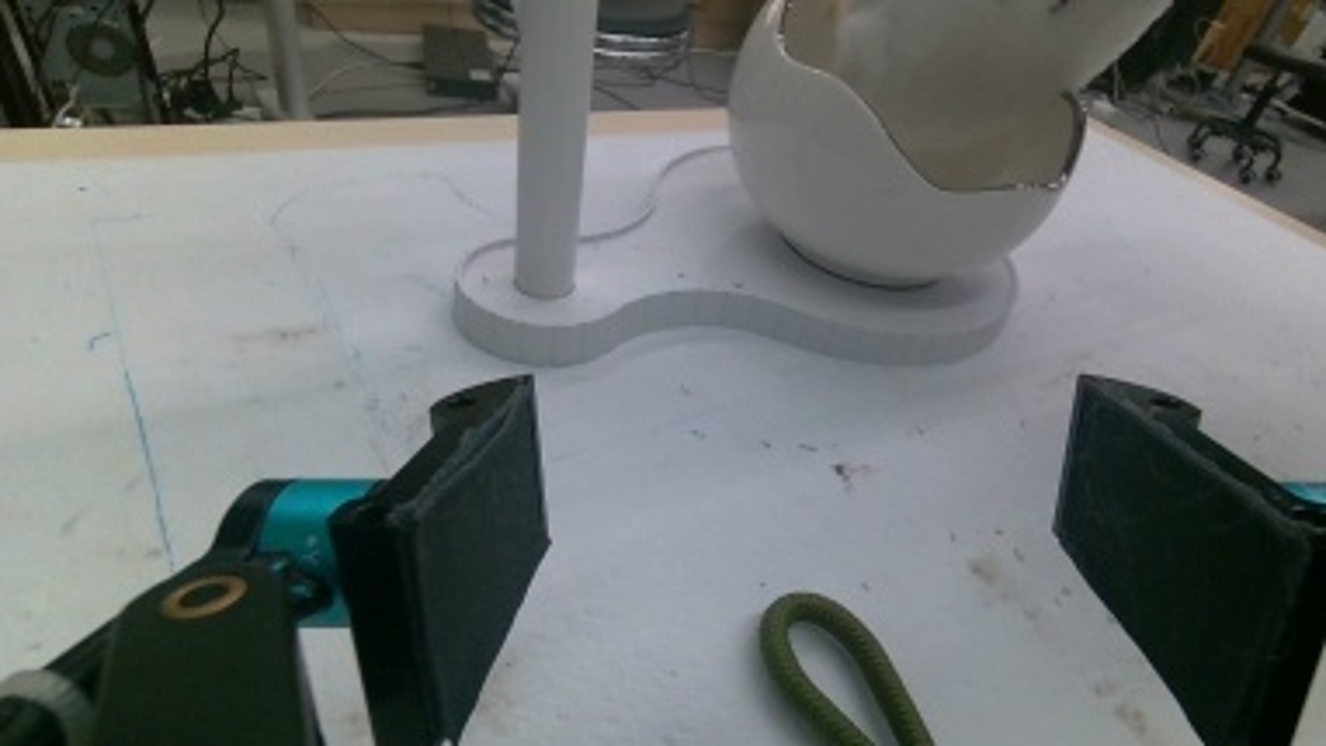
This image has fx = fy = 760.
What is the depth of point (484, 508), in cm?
8.5
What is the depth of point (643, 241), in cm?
29.6
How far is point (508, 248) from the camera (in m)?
0.268
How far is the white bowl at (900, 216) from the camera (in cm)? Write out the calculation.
Physical size: about 12.5 cm
Edges: (730, 98), (1044, 220)
Apparent size = sqrt((1044 - 730)^2 + (220 - 98)^2) = 337 px
Distance from the camera = focal length * physical size / apparent size = 760 * 12.5 / 337 = 28.2 cm
